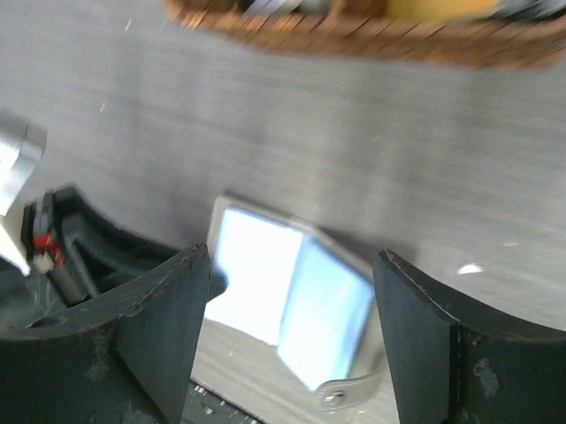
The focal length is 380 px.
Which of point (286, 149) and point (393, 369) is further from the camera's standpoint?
point (286, 149)

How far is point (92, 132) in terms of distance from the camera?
345 mm

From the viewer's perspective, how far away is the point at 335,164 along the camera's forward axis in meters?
0.25

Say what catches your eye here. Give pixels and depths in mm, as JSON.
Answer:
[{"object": "holder", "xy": [293, 301], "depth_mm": 267}]

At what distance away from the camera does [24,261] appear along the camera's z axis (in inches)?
7.88

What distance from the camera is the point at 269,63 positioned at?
0.837ft

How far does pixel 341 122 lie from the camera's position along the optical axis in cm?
24.1

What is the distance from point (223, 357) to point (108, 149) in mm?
207

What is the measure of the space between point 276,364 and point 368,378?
0.09 metres

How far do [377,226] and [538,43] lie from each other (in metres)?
0.13

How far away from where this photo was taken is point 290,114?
255mm

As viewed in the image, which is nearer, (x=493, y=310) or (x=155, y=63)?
(x=493, y=310)

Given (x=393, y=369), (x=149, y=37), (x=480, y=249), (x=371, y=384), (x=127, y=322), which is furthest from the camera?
(x=149, y=37)

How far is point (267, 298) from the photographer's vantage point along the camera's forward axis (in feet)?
0.94

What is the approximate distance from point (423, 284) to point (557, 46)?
137 mm

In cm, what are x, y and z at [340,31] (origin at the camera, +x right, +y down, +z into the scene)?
(2.5, -7.8, 16.3)

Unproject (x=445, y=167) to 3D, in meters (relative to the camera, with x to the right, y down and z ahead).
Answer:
(0.094, -0.026, 0.218)

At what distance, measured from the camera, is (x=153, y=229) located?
0.34 metres
